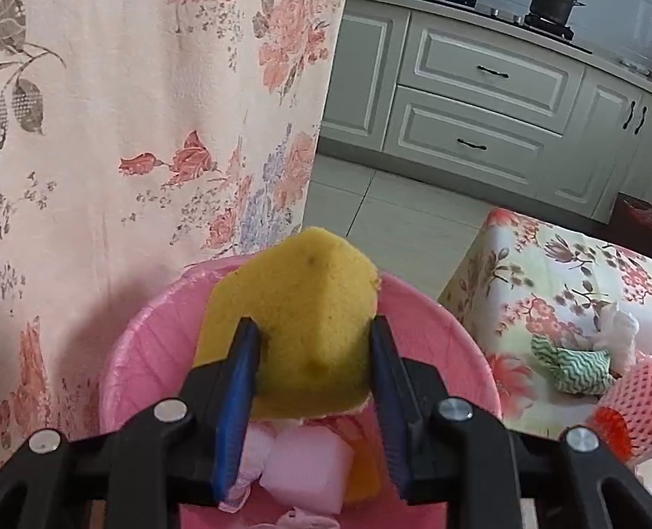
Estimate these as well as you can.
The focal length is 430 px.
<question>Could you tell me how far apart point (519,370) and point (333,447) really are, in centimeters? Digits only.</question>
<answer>18.2</answer>
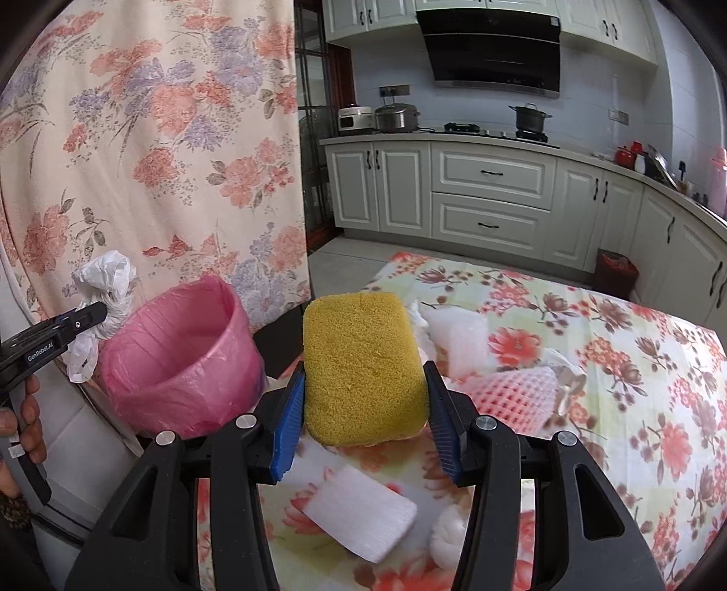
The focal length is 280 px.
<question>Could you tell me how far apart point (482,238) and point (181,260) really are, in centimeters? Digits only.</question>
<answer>159.9</answer>
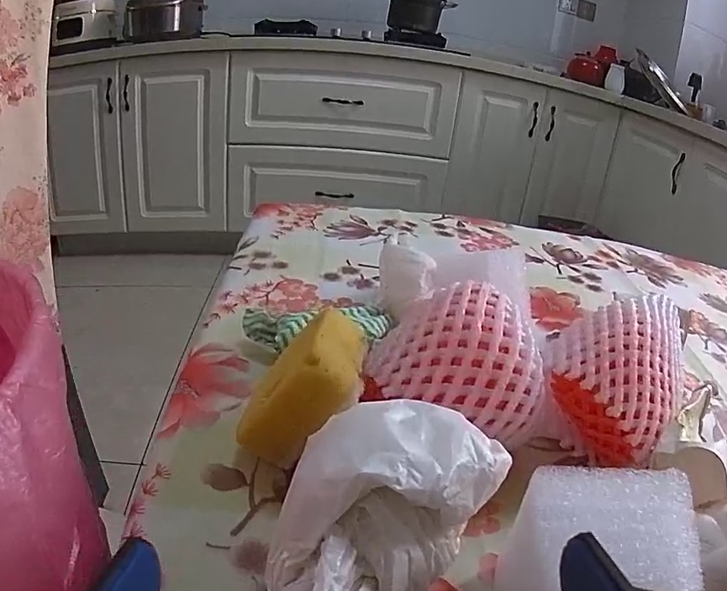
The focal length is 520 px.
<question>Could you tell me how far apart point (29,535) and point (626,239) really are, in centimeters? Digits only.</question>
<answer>176.8</answer>
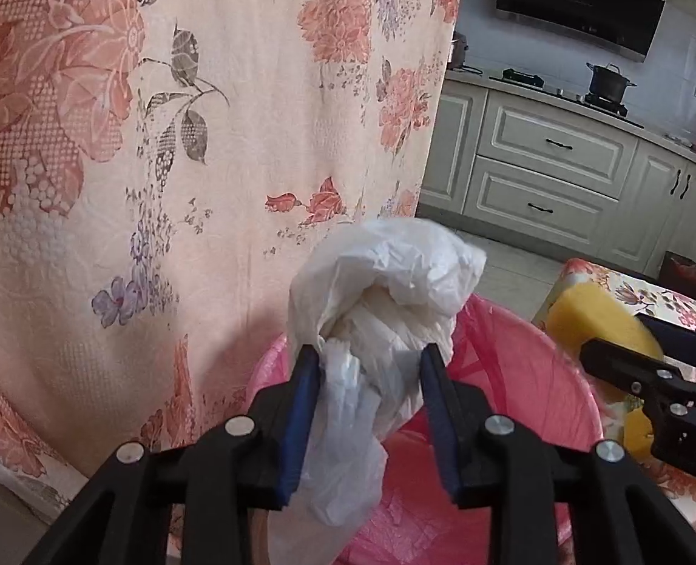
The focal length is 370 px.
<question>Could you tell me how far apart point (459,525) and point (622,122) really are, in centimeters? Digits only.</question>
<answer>166.3</answer>
